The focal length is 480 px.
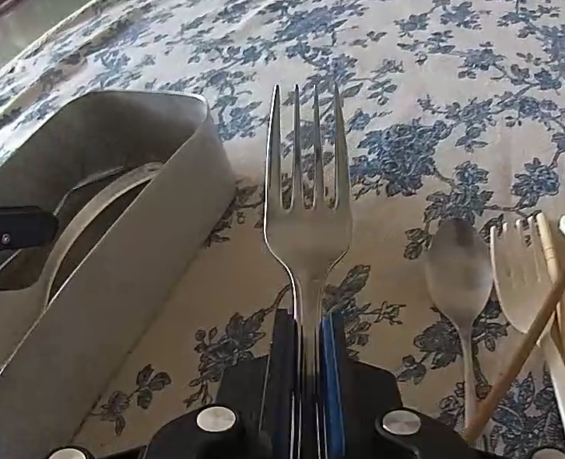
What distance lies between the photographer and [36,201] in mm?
274

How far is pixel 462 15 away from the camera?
1.199ft

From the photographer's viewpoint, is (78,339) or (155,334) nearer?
(78,339)

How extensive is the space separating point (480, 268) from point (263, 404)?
0.145 m

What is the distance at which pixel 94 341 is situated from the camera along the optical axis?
186mm

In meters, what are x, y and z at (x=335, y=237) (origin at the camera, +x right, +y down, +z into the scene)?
(0.016, 0.002, 0.144)

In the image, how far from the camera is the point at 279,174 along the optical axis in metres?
0.156

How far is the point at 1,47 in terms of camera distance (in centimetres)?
66.1

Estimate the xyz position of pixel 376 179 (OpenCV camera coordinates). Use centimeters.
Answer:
(5.0, -2.6, 25.0)

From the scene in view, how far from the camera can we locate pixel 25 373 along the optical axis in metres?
0.156

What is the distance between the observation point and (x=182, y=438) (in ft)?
0.249

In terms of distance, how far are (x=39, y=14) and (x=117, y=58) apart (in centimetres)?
46.3

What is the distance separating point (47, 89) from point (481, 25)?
43.0 centimetres

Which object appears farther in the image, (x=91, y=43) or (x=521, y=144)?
(x=91, y=43)

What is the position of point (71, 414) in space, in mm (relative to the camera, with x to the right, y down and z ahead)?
(-90, 79, 180)

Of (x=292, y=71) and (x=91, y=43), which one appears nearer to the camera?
(x=292, y=71)

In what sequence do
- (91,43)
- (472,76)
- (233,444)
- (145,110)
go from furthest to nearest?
(91,43)
(472,76)
(145,110)
(233,444)

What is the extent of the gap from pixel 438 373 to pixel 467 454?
10.8cm

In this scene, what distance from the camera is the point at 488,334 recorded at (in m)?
0.178

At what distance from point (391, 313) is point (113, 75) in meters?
0.363

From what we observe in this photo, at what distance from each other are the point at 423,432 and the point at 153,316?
16.7cm

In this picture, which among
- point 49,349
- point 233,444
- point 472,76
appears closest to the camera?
point 233,444

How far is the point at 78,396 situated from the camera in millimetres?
182
